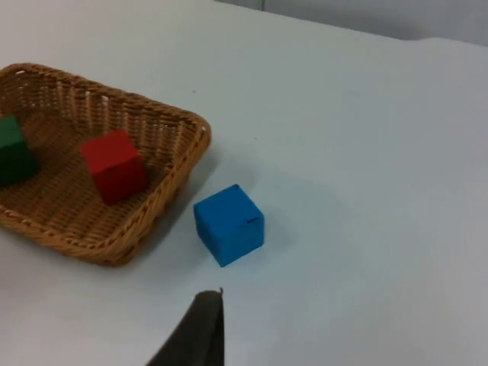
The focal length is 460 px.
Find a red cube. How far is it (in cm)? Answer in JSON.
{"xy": [114, 162], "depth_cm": 45.8}
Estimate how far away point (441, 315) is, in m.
0.411
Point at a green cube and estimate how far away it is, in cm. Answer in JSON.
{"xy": [17, 160], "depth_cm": 49.8}
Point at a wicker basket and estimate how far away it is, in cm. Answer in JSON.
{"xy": [62, 108], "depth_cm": 57.1}
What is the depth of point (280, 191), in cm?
51.0
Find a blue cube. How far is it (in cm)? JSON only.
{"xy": [229, 220], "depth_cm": 42.1}
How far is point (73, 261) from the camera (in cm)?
45.6
